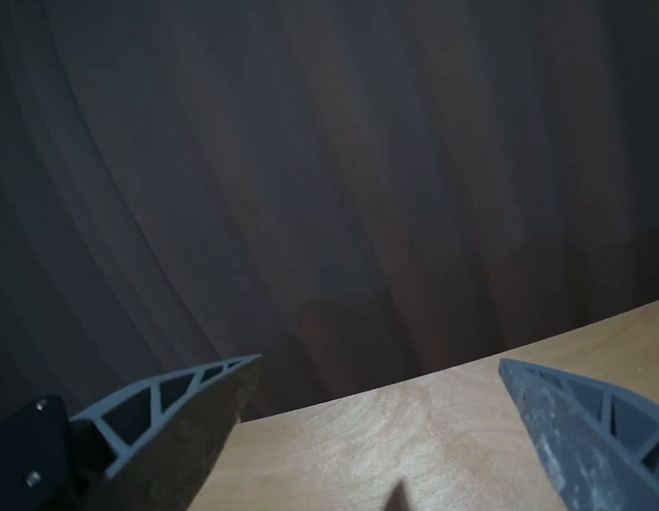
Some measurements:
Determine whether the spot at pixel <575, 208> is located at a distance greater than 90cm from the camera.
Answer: nope
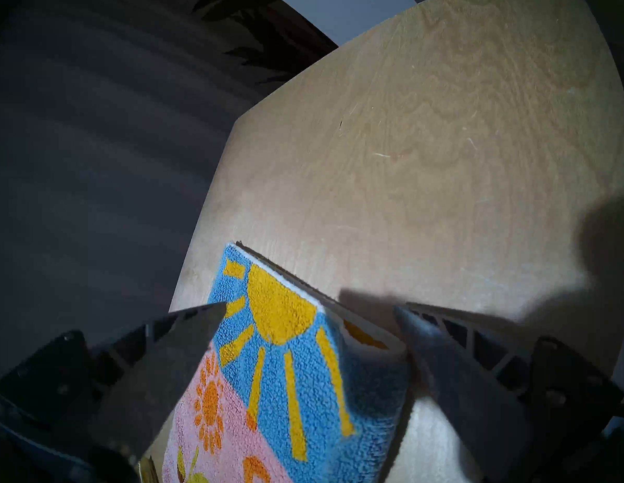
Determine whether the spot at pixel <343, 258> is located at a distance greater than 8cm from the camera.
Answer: yep
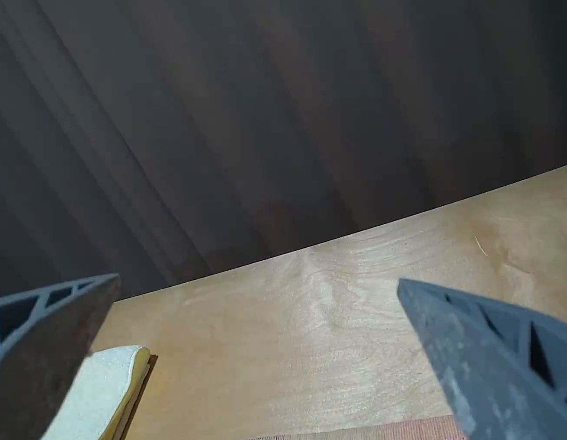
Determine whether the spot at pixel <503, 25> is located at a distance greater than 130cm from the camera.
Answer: nope
